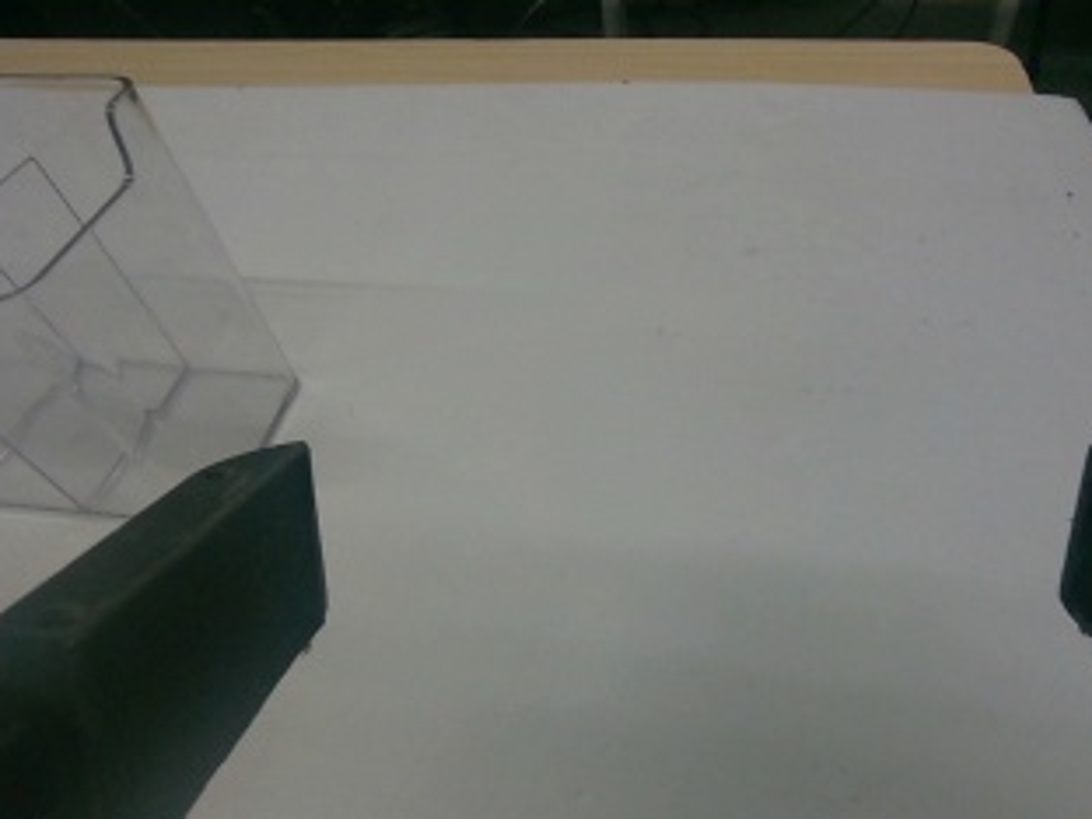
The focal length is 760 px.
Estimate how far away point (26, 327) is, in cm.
16.7
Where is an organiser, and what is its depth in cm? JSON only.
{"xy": [36, 299], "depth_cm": 16.3}
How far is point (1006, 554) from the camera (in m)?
0.196
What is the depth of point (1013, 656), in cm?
18.0
